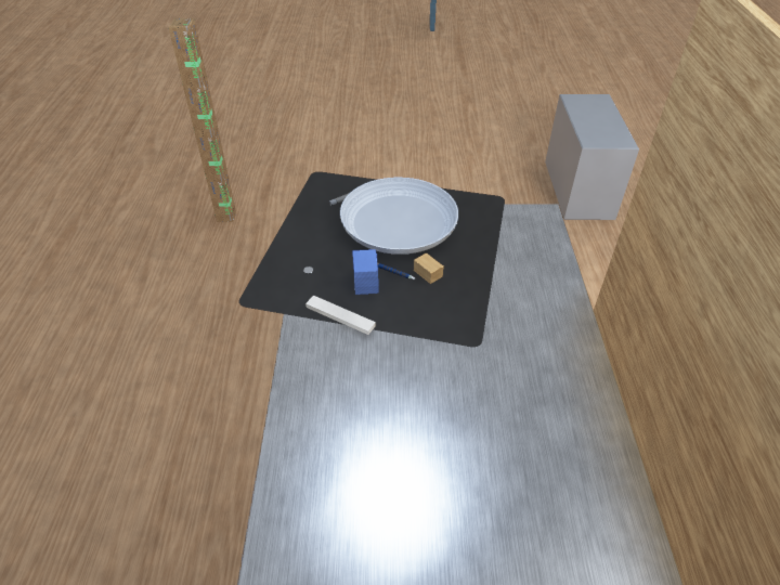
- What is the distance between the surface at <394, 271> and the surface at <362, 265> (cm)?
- 8.5 centimetres
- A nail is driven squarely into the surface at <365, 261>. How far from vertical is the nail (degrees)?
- 0 deg
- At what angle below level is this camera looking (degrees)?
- 45 deg
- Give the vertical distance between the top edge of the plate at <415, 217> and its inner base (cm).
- 2.9 centimetres
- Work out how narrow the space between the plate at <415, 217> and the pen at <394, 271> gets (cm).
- 2.2 centimetres
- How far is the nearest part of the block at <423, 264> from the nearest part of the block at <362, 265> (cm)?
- 7.1 centimetres
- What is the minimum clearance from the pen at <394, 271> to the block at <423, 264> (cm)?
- 1.4 centimetres
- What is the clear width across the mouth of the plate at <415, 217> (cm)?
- 23.2 centimetres
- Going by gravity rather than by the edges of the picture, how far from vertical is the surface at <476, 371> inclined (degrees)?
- 90 deg
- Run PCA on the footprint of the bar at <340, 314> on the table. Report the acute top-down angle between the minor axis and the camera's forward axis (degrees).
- 30 deg
